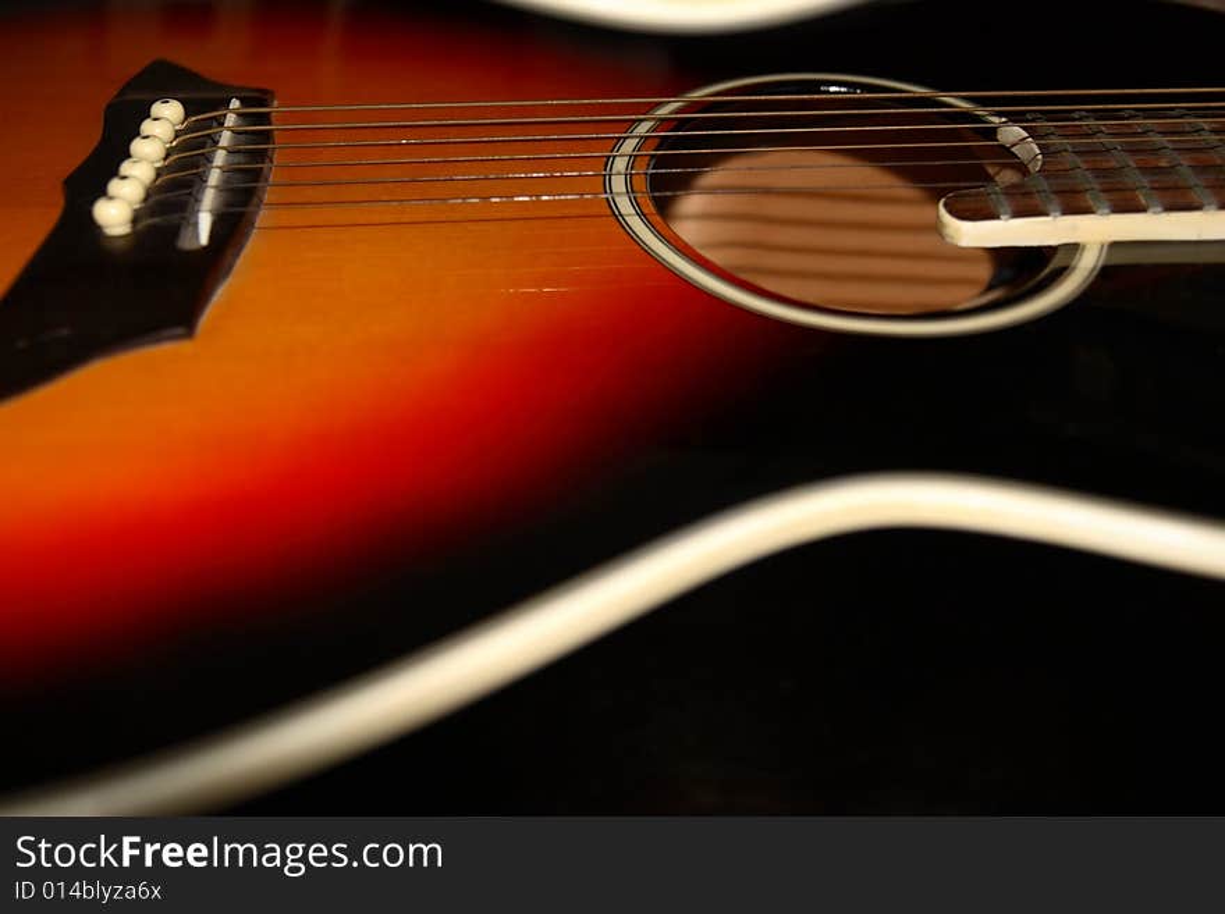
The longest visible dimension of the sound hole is 4.2 in.
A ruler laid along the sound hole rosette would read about 4.1 in.
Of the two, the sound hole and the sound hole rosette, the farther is the sound hole.
